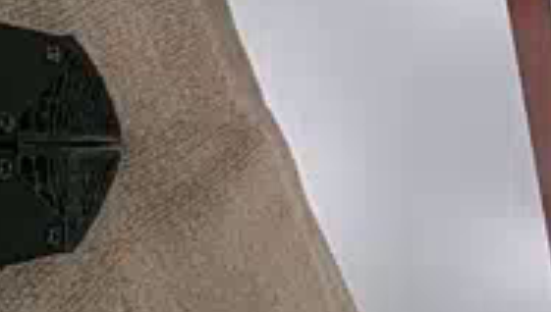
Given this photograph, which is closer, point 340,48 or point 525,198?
point 340,48

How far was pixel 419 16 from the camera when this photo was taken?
36.0 cm

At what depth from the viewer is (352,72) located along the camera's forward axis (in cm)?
31.5

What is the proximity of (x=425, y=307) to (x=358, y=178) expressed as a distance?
11.7 cm

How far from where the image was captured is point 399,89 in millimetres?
350

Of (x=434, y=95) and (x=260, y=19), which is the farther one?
(x=434, y=95)

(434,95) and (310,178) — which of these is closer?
(310,178)

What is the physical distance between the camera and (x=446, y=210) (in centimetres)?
40.3

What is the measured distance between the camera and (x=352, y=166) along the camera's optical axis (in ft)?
1.052

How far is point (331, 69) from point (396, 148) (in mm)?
74

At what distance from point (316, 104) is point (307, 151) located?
0.88 inches

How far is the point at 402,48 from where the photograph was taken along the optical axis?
0.348 metres

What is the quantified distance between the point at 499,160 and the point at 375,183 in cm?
16.8

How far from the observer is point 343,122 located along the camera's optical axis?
12.30 inches

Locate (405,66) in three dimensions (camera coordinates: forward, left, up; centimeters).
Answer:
(35.3, -7.3, 5.1)

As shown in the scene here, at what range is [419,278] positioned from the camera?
38.2cm

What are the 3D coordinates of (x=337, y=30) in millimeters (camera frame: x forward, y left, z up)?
(304, -30, 60)
